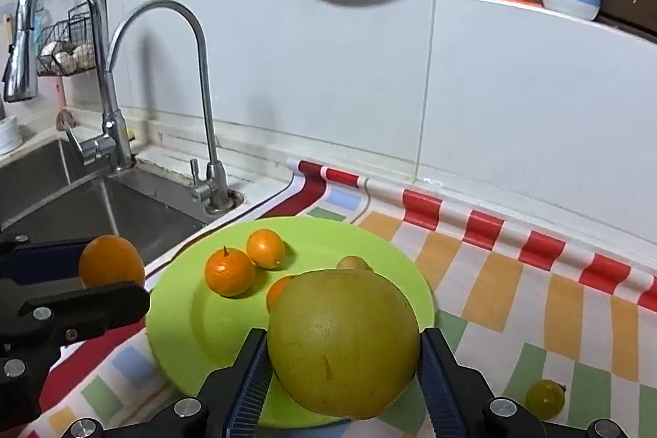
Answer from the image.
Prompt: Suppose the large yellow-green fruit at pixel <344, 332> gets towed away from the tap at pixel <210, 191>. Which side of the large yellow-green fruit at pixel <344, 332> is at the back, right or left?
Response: left

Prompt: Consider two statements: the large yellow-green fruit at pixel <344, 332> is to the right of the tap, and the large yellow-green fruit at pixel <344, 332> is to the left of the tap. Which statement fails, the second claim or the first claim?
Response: the second claim

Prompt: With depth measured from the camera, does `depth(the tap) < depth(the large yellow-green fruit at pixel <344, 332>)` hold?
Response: no

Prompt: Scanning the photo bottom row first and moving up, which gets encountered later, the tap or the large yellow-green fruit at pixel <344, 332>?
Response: the tap

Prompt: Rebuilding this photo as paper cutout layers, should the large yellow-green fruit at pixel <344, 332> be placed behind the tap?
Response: no

